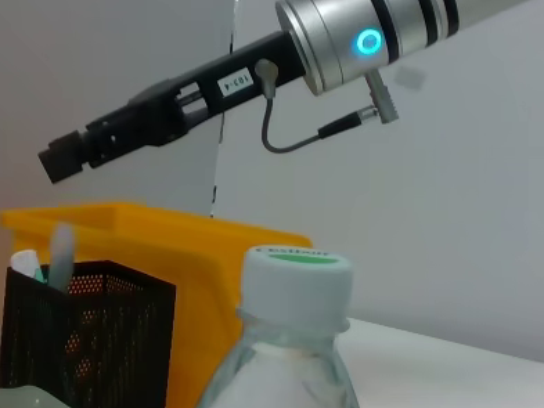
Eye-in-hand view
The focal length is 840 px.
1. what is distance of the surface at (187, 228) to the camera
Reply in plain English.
The estimated depth of the surface at (187, 228) from the camera is 26.3 inches.
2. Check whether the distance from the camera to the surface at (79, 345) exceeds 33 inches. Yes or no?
no
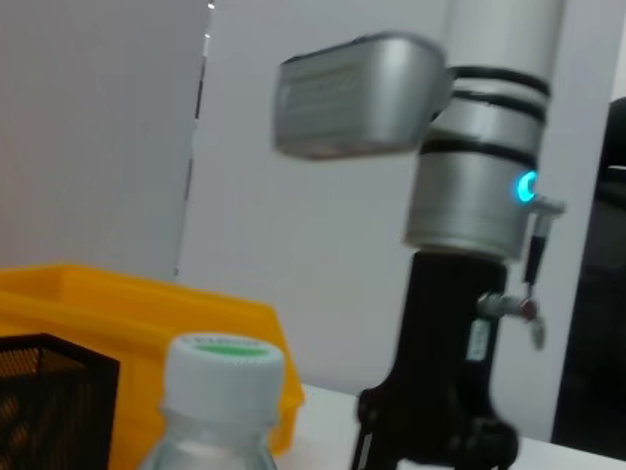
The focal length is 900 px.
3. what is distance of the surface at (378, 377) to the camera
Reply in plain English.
The estimated depth of the surface at (378, 377) from the camera is 35.5 inches.
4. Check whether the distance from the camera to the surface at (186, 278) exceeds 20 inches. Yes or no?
yes
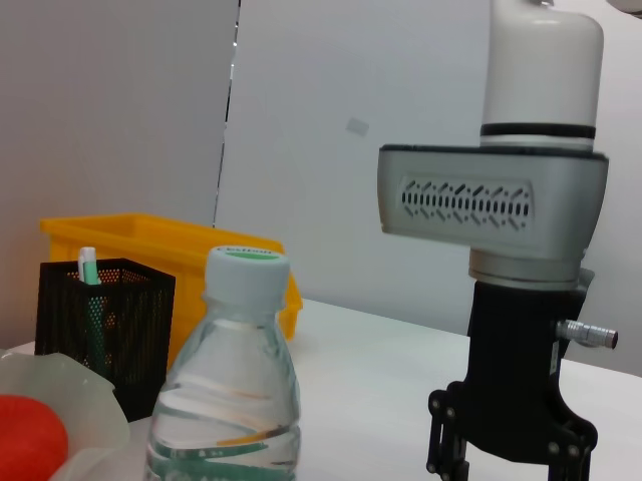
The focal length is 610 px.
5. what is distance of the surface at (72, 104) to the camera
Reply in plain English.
The estimated depth of the surface at (72, 104) from the camera is 24.6 inches.
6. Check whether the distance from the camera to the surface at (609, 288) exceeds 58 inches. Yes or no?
yes
